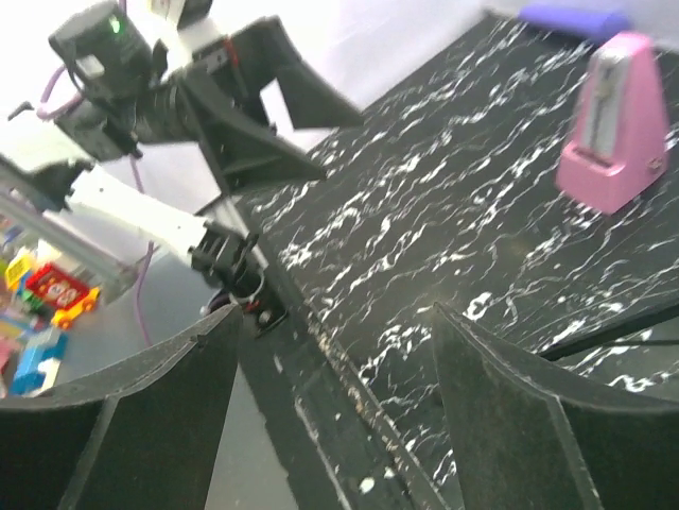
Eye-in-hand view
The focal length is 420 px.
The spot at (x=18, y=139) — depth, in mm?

490 mm

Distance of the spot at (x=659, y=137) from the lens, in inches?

19.7 in

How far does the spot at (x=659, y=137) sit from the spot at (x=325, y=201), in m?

0.512 m

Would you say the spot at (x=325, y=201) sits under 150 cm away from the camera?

yes

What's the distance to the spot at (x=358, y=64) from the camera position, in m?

0.912 m

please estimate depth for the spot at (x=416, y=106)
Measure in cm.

84.7 cm

